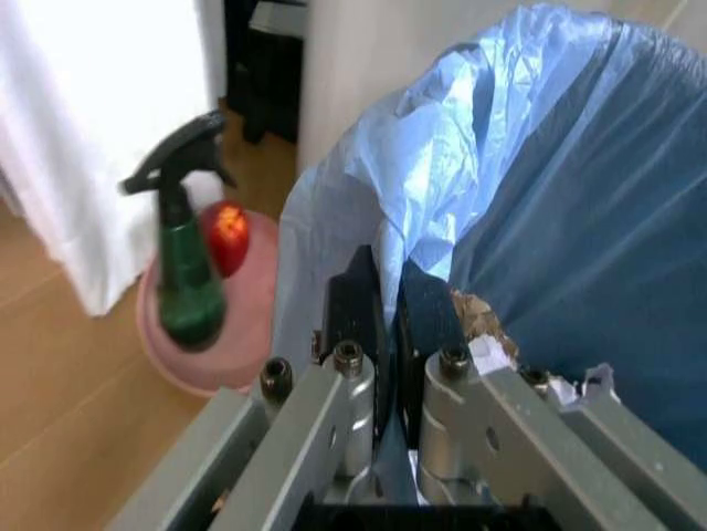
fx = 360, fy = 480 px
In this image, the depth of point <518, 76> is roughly 5.3 inches.
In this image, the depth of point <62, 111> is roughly 11.7 inches.
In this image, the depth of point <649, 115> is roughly 6.3 inches.
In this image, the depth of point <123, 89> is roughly 12.4 inches.
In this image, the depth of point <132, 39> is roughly 11.8 inches.
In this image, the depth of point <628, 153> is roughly 6.7 inches.
